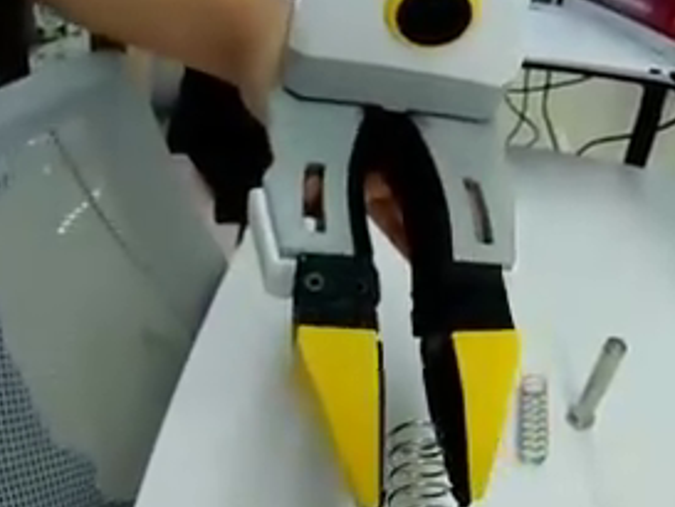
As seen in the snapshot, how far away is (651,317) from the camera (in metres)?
0.336

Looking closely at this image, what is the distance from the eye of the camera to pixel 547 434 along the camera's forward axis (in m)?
0.247

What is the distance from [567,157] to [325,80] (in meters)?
0.514

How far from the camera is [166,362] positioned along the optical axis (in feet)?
0.981

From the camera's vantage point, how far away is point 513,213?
0.167m

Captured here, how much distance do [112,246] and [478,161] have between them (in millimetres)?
210

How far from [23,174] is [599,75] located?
0.468 m

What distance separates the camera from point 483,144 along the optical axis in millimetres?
176

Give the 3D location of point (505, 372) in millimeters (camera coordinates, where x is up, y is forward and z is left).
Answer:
(-34, 142, -48)

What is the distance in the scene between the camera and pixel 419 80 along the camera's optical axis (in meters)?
0.162

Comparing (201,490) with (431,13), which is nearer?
(431,13)

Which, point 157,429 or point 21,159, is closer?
point 21,159

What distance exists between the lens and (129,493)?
9.46 inches

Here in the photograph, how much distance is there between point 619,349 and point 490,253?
120 mm

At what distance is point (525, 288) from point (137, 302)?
0.864 ft

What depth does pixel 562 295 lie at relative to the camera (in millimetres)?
357

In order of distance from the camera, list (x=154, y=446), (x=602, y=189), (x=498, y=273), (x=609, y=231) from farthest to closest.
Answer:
(x=602, y=189) → (x=609, y=231) → (x=154, y=446) → (x=498, y=273)

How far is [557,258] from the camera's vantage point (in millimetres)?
398

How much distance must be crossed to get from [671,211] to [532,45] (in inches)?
9.49

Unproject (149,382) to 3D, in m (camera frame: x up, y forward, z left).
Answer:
(-0.070, 0.282, 0.109)

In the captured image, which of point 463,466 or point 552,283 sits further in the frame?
point 552,283

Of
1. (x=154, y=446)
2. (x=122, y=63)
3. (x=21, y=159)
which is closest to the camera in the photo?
(x=21, y=159)

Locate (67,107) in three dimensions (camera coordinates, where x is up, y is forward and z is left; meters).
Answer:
(0.086, 0.264, 0.154)
